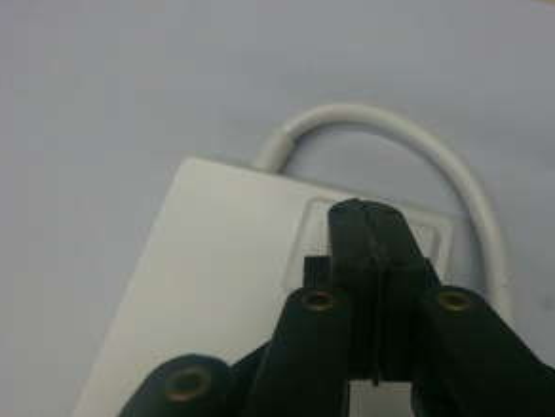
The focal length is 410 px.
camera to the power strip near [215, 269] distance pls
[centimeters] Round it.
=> 12 centimeters
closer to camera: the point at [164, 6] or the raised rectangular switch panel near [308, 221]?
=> The raised rectangular switch panel near [308, 221]
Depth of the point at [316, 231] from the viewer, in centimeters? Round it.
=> 12 centimeters
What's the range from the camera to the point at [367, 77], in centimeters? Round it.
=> 16 centimeters
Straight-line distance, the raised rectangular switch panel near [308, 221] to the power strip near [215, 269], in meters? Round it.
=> 0.03 meters
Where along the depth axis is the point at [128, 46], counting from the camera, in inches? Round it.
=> 7 inches
